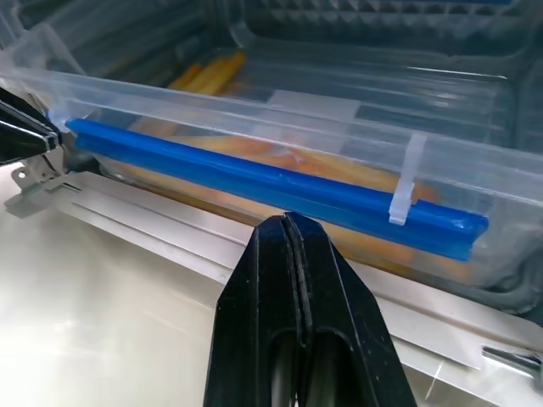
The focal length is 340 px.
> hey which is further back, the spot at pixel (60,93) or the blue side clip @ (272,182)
spot at pixel (60,93)
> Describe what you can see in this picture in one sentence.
Black gripper parts are close to a clear plastic container with a blue strip along its side and some yellow and orange items visible through the plastic.
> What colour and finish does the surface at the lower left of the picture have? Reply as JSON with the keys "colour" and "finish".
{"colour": "off-white", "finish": "slightly shiny"}
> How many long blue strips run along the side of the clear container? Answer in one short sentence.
There is one long blue strip.
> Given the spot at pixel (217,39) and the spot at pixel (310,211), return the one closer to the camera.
spot at pixel (310,211)
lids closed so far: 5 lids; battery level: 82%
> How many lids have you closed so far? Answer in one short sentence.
I have closed 5 lids so far.
